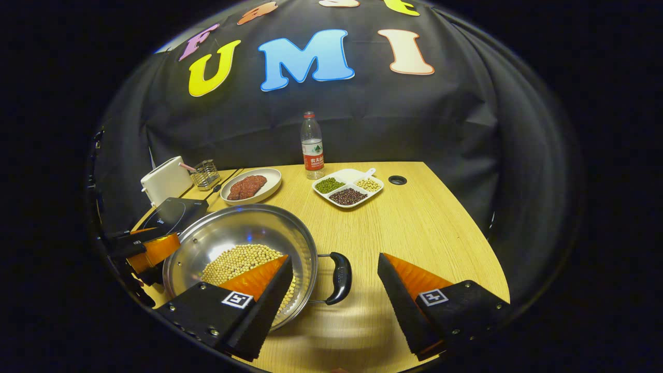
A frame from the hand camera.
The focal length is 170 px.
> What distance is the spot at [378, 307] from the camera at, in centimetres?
I'd say 16.5 cm.
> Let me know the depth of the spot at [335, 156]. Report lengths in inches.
That's 23.4 in.
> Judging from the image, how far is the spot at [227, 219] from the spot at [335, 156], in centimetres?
About 43.7 cm.
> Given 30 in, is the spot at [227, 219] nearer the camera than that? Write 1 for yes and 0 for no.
1
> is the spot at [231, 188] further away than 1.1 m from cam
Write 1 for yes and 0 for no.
0
